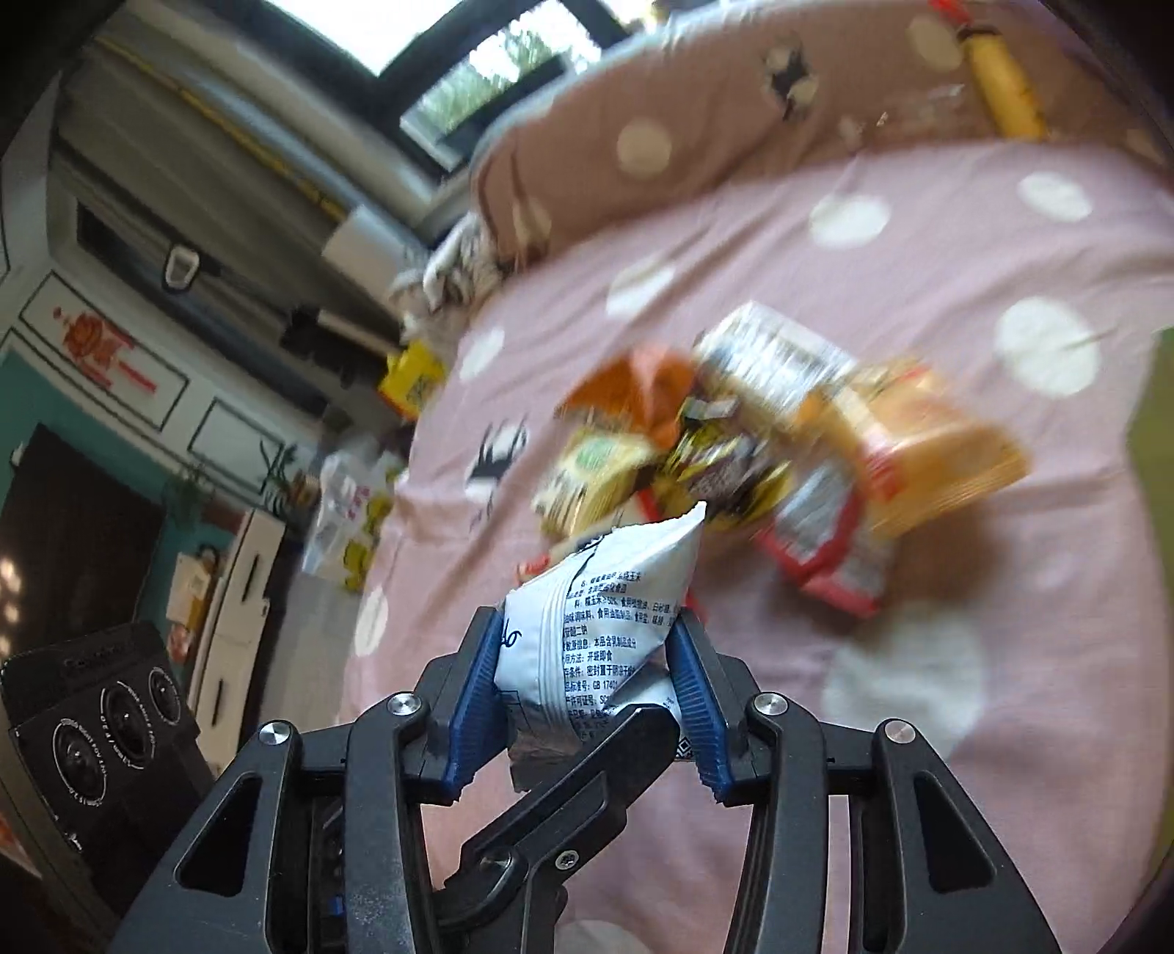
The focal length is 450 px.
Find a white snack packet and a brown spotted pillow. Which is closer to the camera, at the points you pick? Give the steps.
White snack packet: at (608, 609), depth ≈ 10.1 cm
Brown spotted pillow: at (660, 132), depth ≈ 38.9 cm
Depths: 10.1 < 38.9
Closer to the camera: white snack packet
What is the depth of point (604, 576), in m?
0.106
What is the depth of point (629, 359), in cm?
23.8
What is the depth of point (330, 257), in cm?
85.9
